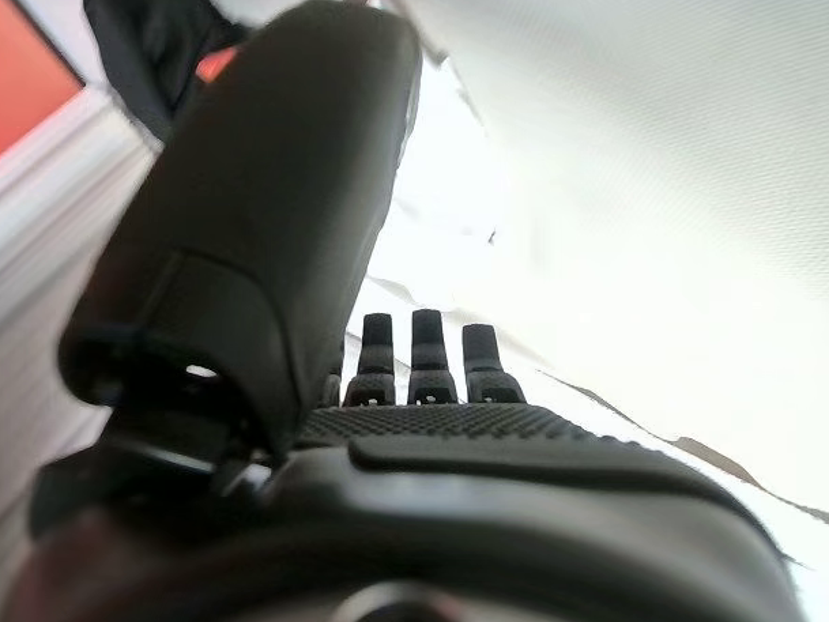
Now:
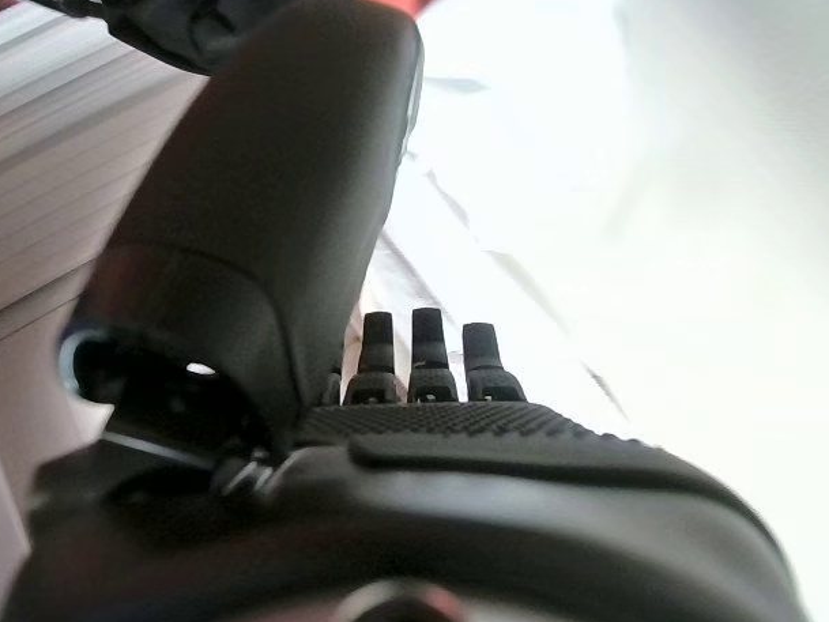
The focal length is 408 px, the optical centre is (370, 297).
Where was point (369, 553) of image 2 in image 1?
on the gripper
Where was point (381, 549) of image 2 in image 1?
on the gripper
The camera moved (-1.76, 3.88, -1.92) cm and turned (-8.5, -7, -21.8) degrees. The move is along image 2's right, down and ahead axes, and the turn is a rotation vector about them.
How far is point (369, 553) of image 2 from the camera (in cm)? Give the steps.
In image 1: it moves with the camera, so can't triangulate
Estimated depth: about 4.6 cm
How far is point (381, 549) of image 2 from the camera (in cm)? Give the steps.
In image 1: it moves with the camera, so can't triangulate
Estimated depth: about 4.7 cm
